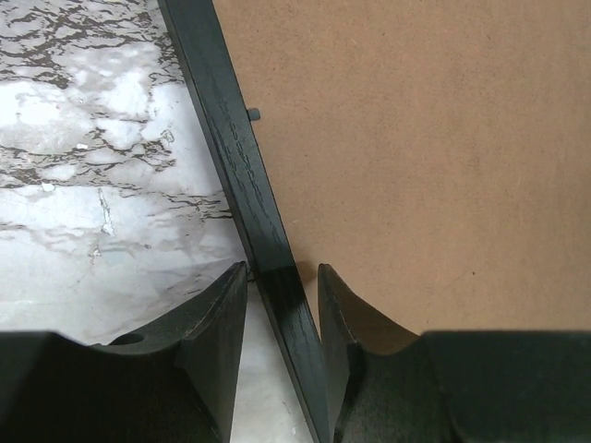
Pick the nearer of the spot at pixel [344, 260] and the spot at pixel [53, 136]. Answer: spot at pixel [53, 136]
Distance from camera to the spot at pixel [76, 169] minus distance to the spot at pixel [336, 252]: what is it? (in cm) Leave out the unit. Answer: -3.8
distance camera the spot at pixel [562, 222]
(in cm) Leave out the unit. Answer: 22.0
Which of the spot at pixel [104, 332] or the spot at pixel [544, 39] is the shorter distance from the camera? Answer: spot at pixel [104, 332]
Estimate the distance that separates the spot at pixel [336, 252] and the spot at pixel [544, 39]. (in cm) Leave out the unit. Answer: 16.1
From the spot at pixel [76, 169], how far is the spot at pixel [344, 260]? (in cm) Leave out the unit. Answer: 11.2
